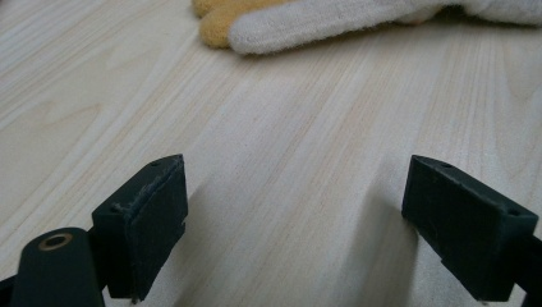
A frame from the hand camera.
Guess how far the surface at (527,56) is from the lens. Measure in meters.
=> about 0.142 m
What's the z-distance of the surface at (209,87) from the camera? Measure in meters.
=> about 0.131 m
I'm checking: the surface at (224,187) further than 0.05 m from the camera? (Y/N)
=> Y
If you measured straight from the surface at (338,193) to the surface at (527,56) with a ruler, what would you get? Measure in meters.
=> about 0.129 m
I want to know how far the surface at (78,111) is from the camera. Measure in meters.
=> about 0.124 m
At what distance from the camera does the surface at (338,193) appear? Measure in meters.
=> about 0.107 m
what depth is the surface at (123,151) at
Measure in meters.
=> about 0.115 m
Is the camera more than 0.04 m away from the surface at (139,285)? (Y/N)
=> Y
